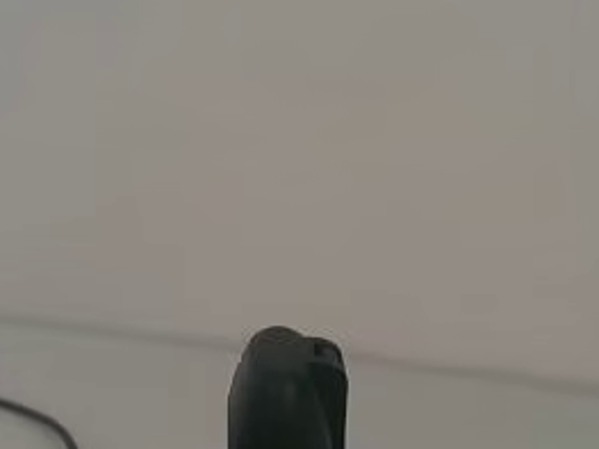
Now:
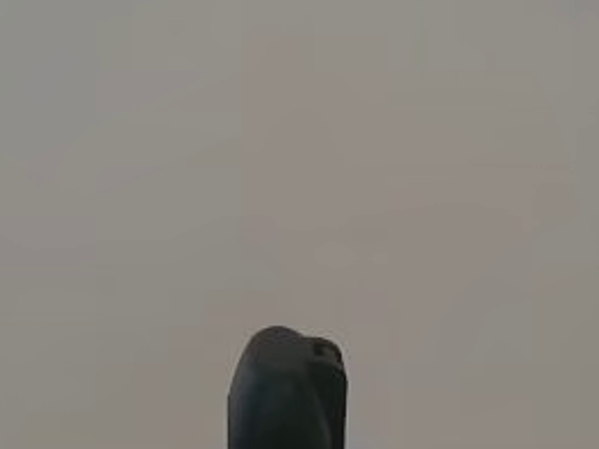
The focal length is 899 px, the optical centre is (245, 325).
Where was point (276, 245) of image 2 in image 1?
[204, 77]
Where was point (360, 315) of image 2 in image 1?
[271, 170]
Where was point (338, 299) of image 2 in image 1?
[252, 149]
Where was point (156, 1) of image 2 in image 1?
out of view
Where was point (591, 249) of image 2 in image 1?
[506, 145]
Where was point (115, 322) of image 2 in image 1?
[10, 129]
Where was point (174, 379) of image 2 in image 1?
[60, 204]
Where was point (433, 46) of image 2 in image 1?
out of view
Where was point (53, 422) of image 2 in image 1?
out of view
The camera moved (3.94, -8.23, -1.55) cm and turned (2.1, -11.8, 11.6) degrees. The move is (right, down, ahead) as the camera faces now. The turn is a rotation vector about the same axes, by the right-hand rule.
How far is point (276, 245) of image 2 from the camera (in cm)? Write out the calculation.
Same point in image 1: (204, 77)
Lens distortion: small
Without the rotation = (204, 77) rotated by (-2.1, 11.8, -11.6) degrees = (343, 105)
Disparity in y = 105 − 245 = -140 px
Pixels from centre = 105 − 325 = -220 px
Depth = (focal length × move down − pixels from centre × move ahead) ÷ disparity = (899 × (-8.23) − (-220) × (-1.55)) ÷ (-140) = (-7398.77 − 341) ÷ (-140) = -7739.77 ÷ (-140) = 55.3 cm
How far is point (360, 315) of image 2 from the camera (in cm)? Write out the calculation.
Same point in image 1: (271, 170)
Lens distortion: small
Without the rotation = (271, 170) rotated by (-2.1, 11.8, -11.6) degrees = (429, 179)
Disparity in y = 179 − 315 = -136 px
Pixels from centre = 179 − 325 = -146 px
Depth = (focal length × move down − pixels from centre × move ahead) ÷ disparity = (899 × (-8.23) − (-146) × (-1.55)) ÷ (-136) = (-7398.77 − 226.3) ÷ (-136) = -7625.07 ÷ (-136) = 56.1 cm
